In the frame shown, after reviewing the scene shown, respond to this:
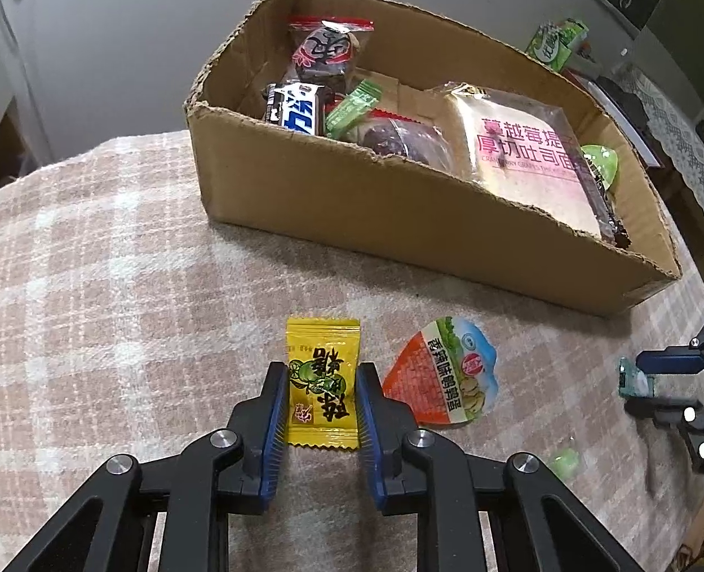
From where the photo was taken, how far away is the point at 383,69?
218 millimetres

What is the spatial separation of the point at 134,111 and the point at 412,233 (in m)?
0.627

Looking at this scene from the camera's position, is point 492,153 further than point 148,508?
Yes

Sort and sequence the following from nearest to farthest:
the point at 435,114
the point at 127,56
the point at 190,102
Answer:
the point at 190,102 < the point at 435,114 < the point at 127,56

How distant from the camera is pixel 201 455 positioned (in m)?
0.067

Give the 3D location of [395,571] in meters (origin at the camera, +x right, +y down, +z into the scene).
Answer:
(0.020, 0.111, 0.101)

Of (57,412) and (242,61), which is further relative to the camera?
(242,61)

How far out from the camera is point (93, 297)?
11.6 cm

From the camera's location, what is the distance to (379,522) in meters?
0.109

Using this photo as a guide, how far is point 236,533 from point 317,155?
0.430 feet

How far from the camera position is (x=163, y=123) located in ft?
1.783

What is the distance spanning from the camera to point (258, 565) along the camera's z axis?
3.61 inches

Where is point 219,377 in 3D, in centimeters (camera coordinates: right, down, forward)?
(-4.9, 3.4, 11.9)

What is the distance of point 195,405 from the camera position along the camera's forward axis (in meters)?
0.112

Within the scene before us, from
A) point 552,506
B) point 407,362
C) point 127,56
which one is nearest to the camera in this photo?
point 552,506

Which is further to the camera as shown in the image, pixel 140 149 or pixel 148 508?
pixel 140 149

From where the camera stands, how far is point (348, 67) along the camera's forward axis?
0.551 ft

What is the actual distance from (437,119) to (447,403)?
16.8 centimetres

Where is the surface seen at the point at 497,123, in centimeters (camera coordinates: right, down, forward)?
(8.4, -9.0, 16.8)

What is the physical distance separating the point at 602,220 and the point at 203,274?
21.9 cm

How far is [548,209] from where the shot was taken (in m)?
0.150

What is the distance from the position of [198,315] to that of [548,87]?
0.930ft

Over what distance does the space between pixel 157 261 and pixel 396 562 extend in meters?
0.158
